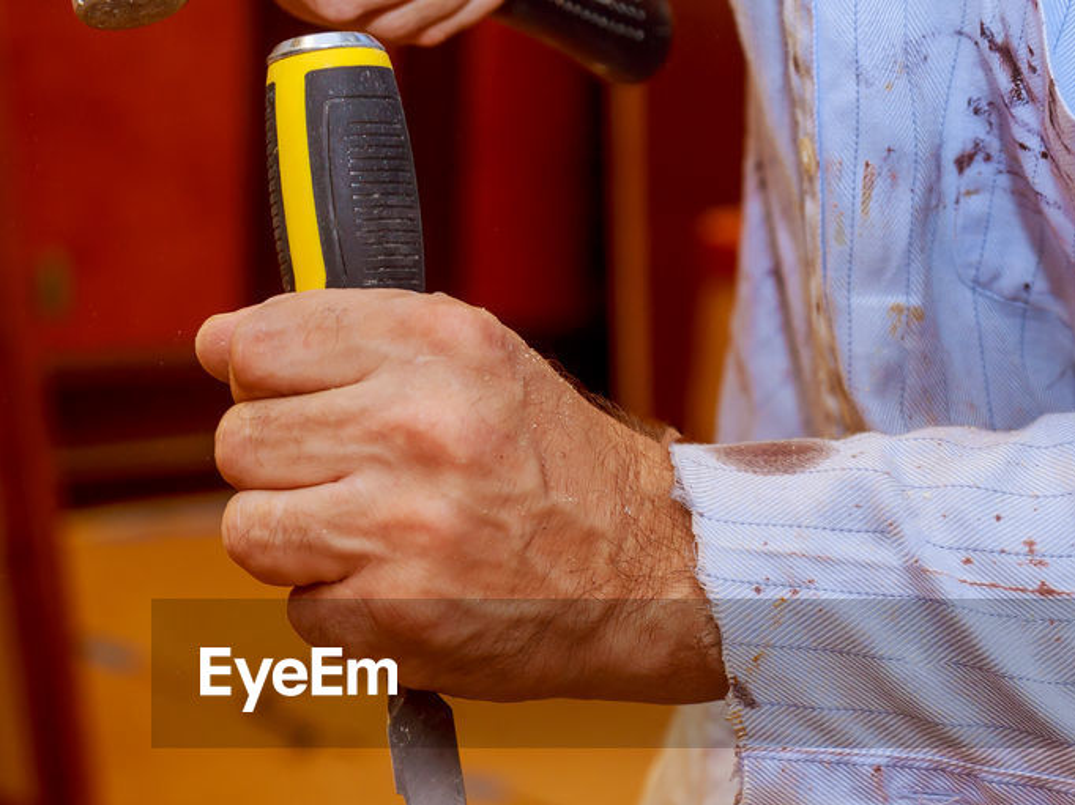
A gripper closing on the black rubber grip at (364, 180) needs an opening of about 23 millimetres.
From the viewpoint of this photo, the black rubber grip at (364, 180) is 621 millimetres away.
